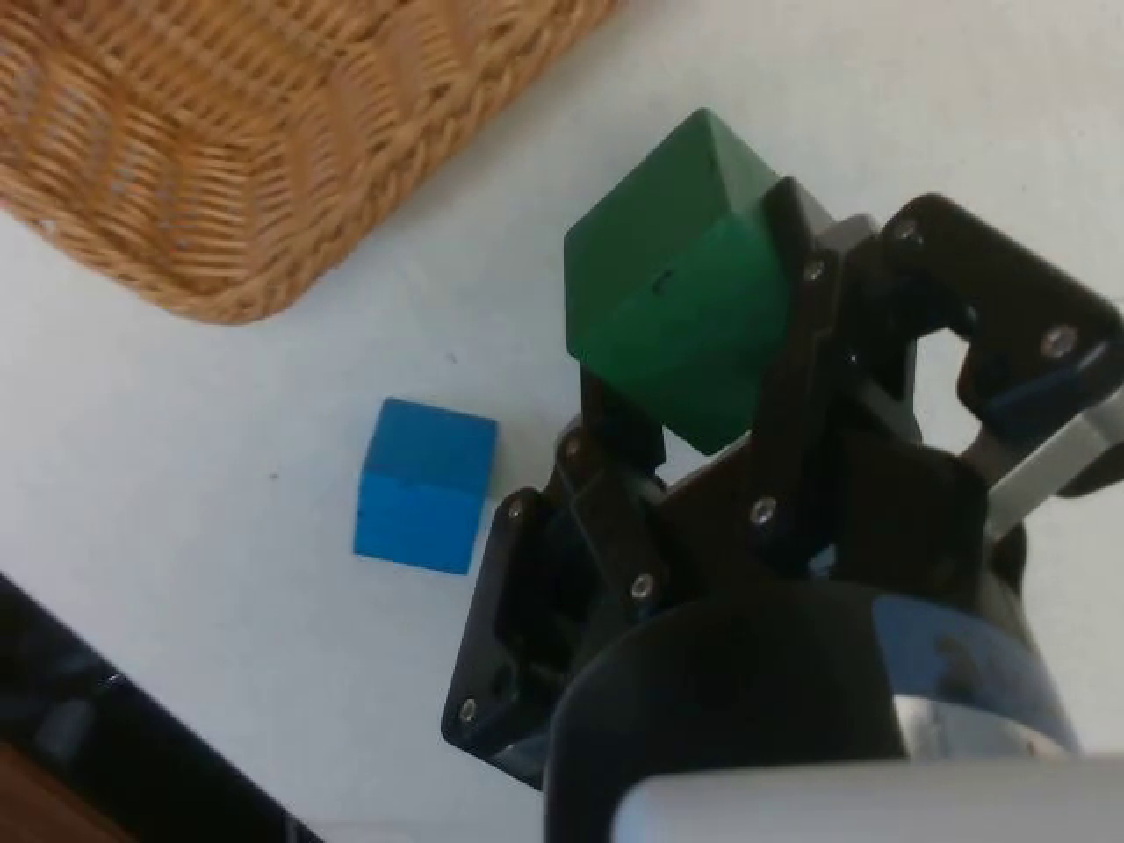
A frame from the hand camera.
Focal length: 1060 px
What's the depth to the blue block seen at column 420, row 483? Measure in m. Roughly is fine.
0.42 m.

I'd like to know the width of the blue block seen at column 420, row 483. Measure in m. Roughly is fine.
0.05 m.

